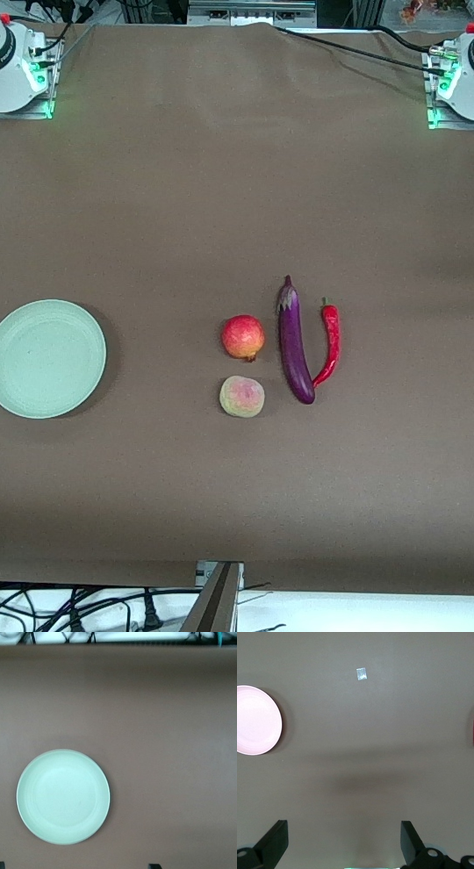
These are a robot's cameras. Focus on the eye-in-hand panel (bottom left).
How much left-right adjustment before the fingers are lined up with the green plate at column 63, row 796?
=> 6.2 cm left.
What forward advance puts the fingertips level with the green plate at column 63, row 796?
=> 43.5 cm.
